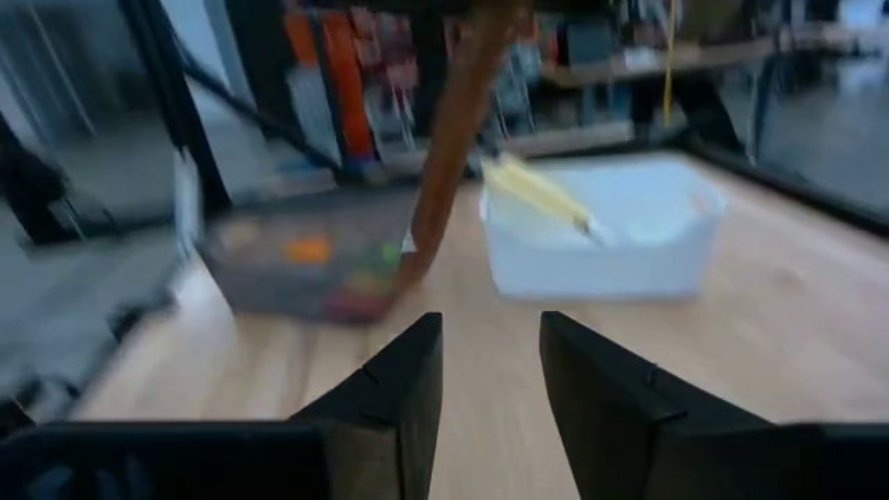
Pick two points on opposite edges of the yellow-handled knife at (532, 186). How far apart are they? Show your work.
Physical size ≈ 12.7 cm
Edge pixels: (482, 161), (594, 218)
Apparent size = √((594 − 482)² + (218 − 161)²) = 126 px
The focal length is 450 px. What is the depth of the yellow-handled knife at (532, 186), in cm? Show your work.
Depth = focal length × physical size ÷ apparent size = 450 × 12.7 ÷ 126 = 45.4 cm
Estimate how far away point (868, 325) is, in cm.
33.2
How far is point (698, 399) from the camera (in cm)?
6.3
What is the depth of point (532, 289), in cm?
40.4
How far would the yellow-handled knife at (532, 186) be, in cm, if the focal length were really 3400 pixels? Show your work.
Depth = focal length × physical size ÷ apparent size = 3400 × 12.7 ÷ 126 = 342.7 cm
